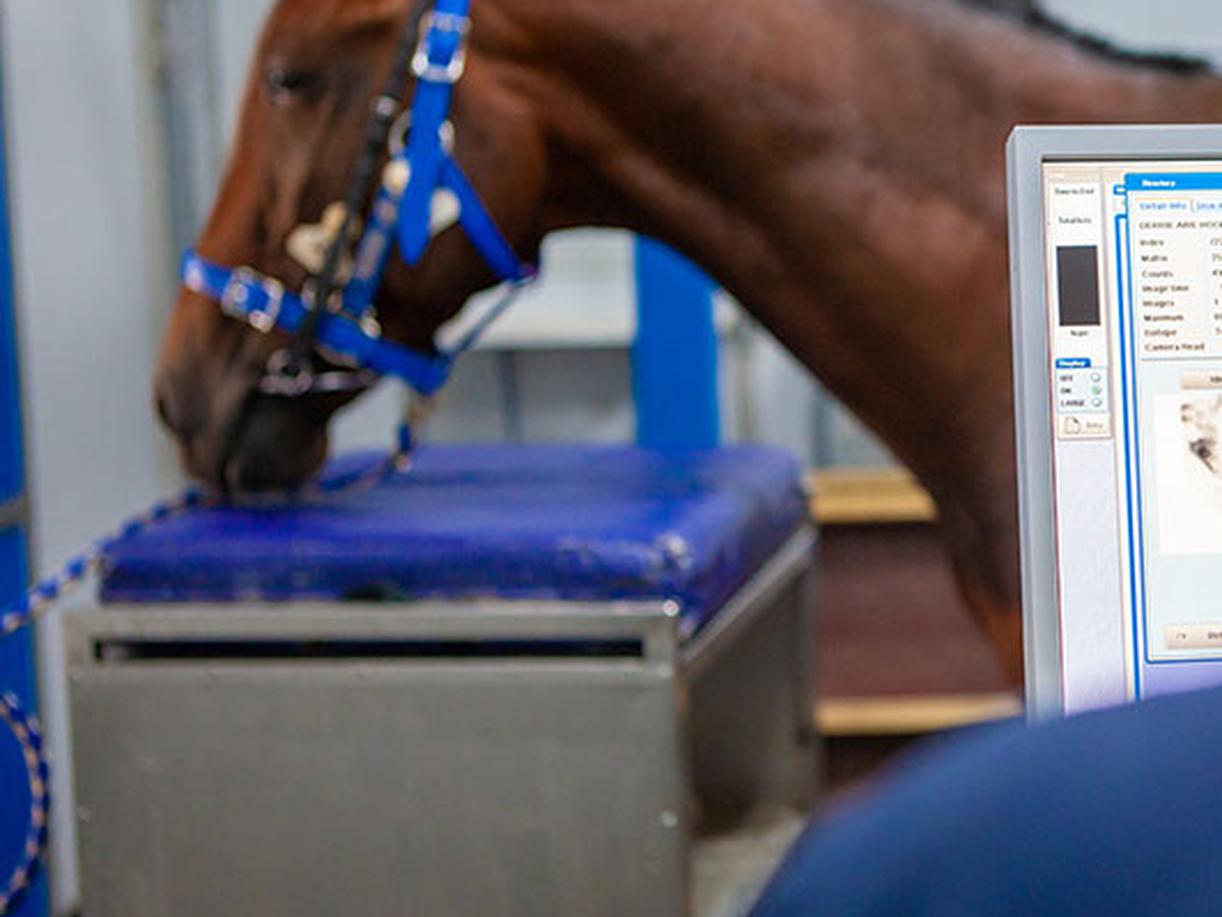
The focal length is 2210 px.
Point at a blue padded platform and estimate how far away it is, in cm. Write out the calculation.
Pixel: (488, 529)
Edges: (109, 564), (805, 509)
Span in the image = √((805 − 109)² + (564 − 509)²) = 698 px
Real span ≈ 63.0 cm
Distance from the camera = focal length × real span / span in the image = 2210 × 63.0 / 698 = 199.5 cm
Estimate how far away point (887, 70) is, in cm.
211.6
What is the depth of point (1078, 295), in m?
1.384
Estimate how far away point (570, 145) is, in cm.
216.4
